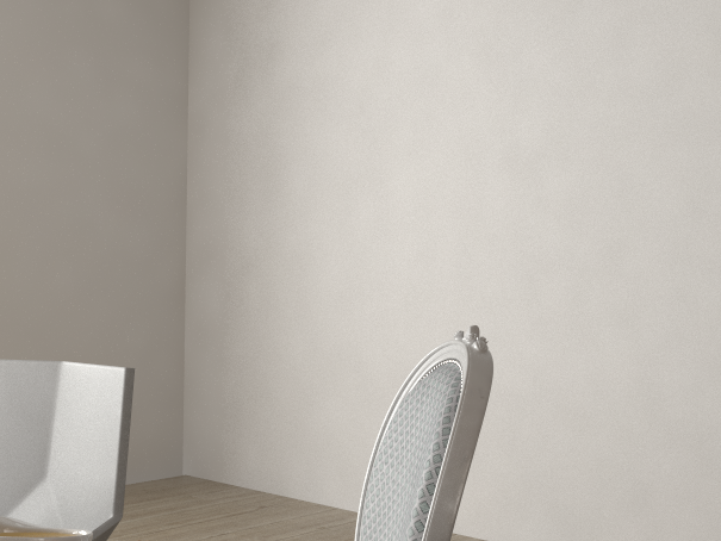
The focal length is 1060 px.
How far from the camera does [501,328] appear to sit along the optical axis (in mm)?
3501

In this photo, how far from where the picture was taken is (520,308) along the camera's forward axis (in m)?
3.45

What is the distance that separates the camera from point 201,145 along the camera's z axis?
4.68 m

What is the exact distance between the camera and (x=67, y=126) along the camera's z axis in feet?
14.3

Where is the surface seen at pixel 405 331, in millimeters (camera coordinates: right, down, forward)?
(164, 220, 3810)

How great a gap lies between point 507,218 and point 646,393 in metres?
0.75

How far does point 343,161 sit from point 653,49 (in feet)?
4.46

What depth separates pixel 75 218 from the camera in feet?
14.4

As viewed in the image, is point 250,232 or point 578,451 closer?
point 578,451

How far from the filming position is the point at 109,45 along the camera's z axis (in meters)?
4.48

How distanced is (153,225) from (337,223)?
0.99m

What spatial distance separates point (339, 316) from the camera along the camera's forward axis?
4.06 meters

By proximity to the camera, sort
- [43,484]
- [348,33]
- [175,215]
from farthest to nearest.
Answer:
[175,215] → [348,33] → [43,484]

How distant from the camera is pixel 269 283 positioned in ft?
14.3

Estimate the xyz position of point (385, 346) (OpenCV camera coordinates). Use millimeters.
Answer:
(93, 276, 3882)

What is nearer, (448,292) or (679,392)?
(679,392)

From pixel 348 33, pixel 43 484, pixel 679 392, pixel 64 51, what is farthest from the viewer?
pixel 64 51

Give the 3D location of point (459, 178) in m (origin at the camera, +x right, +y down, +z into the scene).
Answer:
(0.34, -0.32, 3.63)

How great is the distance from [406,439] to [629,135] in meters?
2.09

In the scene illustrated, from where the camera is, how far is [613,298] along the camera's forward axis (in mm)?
3193

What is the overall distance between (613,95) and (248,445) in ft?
7.07

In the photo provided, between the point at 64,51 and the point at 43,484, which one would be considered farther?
the point at 64,51

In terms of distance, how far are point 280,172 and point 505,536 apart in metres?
1.72
